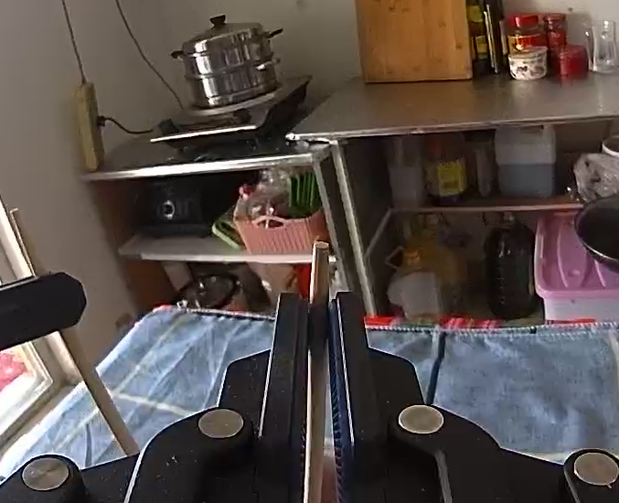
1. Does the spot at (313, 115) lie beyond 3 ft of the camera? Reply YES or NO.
YES
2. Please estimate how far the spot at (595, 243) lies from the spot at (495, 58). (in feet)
1.8 ft
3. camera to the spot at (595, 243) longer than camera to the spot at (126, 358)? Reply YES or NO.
YES
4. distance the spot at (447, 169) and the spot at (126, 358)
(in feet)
3.5 ft
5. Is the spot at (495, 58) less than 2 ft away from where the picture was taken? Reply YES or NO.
NO
